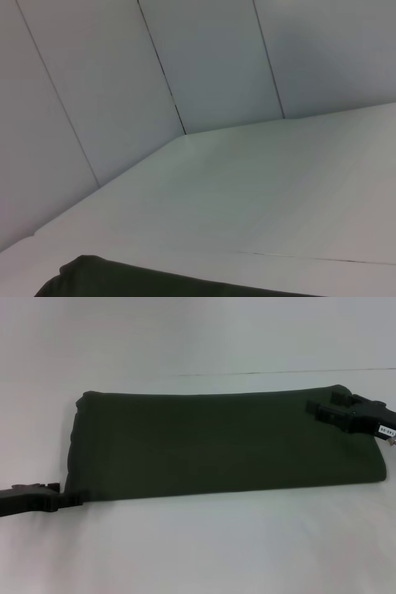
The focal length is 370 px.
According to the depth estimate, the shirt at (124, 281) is 52.7 centimetres from the camera.
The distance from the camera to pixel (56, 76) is 96.5 centimetres.
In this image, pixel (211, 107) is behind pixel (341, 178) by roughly 56.7 centimetres.
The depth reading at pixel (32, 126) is 91.3 centimetres.
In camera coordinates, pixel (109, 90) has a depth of 108.1 centimetres.
